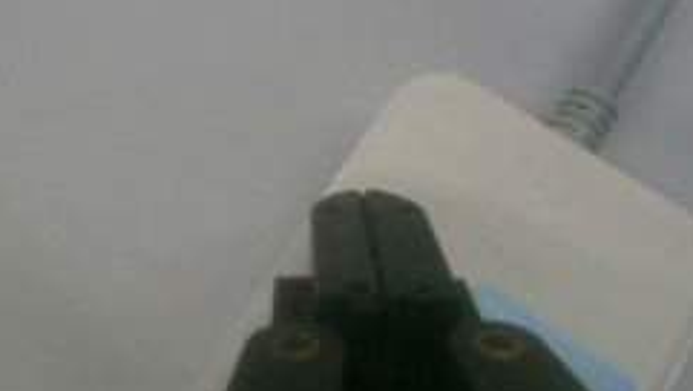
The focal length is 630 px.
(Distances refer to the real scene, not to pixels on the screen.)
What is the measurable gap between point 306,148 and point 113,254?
0.051 meters

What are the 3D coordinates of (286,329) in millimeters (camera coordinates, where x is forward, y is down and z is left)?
(76, 16, 7)

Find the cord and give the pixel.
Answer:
[639,35]

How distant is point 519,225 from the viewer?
11.6cm

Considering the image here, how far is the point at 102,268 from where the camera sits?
5.49 inches

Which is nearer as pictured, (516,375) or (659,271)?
(516,375)

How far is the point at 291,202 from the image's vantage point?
0.476 ft

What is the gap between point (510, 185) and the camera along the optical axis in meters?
0.118

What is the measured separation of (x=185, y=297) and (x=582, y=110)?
3.72 inches

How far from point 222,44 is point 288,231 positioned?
0.049m

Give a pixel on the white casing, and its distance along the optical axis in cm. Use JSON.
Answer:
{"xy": [547, 231], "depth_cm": 11.6}

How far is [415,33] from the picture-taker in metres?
0.155

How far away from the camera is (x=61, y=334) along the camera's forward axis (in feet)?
0.446

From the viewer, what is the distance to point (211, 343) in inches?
5.41

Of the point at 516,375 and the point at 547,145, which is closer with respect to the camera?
the point at 516,375

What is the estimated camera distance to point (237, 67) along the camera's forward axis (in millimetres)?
151

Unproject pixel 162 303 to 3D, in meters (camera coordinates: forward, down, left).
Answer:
(0.139, 0.024, 0.042)

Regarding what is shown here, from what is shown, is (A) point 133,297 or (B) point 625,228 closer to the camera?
(B) point 625,228

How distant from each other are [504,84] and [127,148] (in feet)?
0.301
